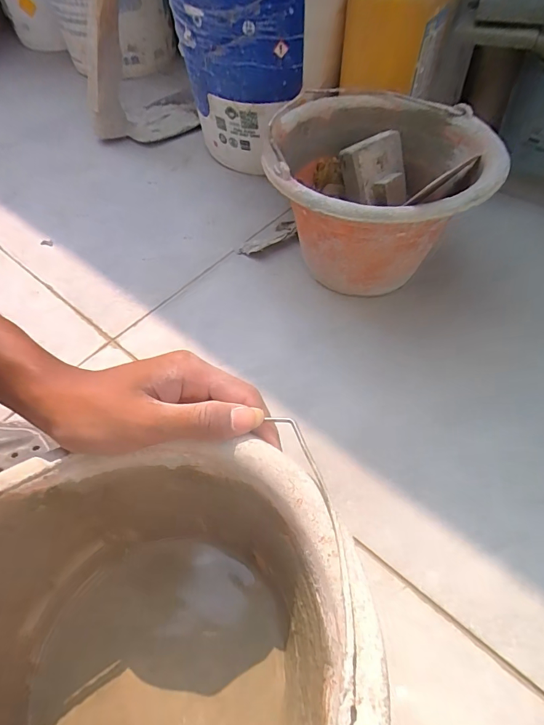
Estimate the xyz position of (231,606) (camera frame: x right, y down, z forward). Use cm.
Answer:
(-3.0, 17.9, 29.7)

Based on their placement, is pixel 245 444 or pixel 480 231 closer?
pixel 245 444

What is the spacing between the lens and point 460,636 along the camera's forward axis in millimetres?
318

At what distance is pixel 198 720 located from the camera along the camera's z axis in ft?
0.85

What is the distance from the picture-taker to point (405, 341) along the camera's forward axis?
1.597 ft

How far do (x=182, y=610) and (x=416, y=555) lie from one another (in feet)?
0.66

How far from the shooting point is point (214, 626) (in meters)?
0.29

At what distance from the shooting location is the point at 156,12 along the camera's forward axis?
0.86 metres

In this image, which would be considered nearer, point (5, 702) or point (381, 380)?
point (5, 702)

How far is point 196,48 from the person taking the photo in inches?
21.87

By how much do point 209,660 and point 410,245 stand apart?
0.42 m

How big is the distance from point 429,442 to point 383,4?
1.789 ft

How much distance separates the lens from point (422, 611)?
1.076ft

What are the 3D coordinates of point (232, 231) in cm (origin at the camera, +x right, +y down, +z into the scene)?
(-5.8, -19.6, 60.6)

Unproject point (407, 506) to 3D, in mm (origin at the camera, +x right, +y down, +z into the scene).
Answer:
(126, 134, 377)

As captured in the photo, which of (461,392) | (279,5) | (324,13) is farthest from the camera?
(324,13)

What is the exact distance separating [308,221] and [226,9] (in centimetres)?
28.8

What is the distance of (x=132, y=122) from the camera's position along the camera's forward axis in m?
0.81

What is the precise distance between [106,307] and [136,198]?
0.23 m

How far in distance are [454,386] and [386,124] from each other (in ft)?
1.15

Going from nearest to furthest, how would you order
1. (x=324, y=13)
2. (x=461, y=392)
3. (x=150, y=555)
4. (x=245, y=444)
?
(x=245, y=444), (x=150, y=555), (x=461, y=392), (x=324, y=13)

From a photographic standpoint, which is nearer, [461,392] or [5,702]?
[5,702]

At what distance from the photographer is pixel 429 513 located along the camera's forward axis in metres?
0.37
